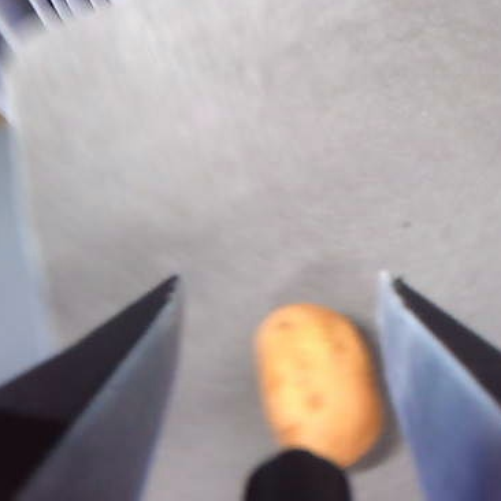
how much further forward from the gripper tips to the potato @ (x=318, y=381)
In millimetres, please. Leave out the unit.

157

